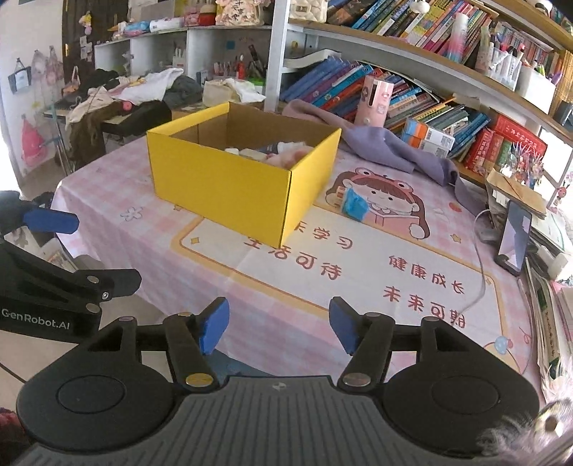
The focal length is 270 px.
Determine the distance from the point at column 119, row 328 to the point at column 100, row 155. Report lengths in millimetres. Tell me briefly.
Roughly 916 millimetres in a straight line.
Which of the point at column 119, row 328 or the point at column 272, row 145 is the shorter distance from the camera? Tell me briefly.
The point at column 119, row 328 is closest.
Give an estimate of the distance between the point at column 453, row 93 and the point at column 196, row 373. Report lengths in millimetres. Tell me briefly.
Best guess: 894 millimetres.
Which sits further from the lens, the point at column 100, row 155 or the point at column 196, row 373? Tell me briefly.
the point at column 100, row 155
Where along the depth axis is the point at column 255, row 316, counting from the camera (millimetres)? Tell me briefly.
290 millimetres from the camera.
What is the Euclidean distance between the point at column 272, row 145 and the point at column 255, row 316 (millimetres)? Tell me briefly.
Somewhere around 315 millimetres.
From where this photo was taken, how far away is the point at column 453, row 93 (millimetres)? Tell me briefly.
Its depth is about 585 millimetres.
